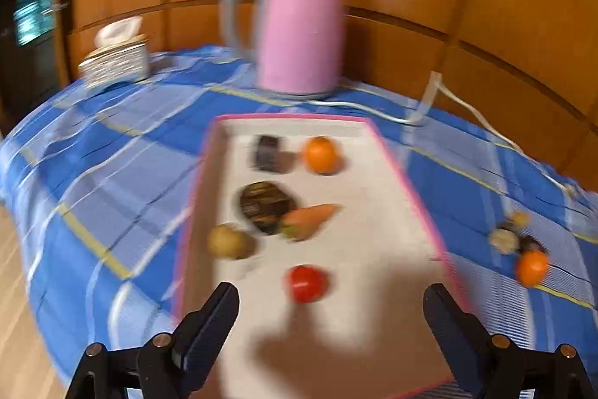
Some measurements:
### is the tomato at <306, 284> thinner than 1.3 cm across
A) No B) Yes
A

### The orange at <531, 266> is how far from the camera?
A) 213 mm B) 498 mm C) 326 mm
A

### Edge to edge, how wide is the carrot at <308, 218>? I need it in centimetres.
2.3 cm

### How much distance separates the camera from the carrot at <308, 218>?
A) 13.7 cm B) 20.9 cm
B

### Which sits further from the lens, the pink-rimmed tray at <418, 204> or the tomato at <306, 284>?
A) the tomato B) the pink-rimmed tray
B

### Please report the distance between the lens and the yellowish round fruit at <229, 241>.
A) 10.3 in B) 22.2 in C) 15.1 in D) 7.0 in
D

